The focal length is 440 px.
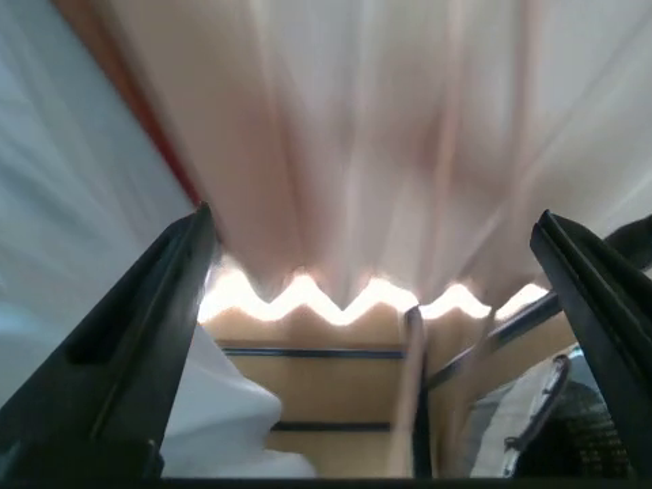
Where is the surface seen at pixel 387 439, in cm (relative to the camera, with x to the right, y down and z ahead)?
(13.0, 40.6, 91.2)

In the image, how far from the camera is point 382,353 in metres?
0.973

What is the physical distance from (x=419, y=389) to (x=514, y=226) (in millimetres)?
443

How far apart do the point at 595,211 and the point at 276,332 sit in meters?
0.666

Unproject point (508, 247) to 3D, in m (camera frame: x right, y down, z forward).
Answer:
(0.306, 0.006, 0.725)

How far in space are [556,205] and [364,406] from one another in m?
0.574

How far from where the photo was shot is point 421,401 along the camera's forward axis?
923mm

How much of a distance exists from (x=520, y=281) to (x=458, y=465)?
0.366m

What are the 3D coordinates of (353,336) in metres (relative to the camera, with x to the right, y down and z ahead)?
(0.064, 0.206, 0.989)

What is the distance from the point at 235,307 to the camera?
3.296 feet

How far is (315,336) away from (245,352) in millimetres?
157

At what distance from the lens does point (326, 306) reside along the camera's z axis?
101.3 centimetres

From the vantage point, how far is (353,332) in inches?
39.09

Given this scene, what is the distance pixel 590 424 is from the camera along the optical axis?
77.1 cm

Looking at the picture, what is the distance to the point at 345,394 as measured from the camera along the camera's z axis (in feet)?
3.078

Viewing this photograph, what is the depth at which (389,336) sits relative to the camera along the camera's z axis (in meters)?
0.993

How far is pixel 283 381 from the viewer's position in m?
0.940

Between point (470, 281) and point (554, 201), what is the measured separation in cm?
32.2
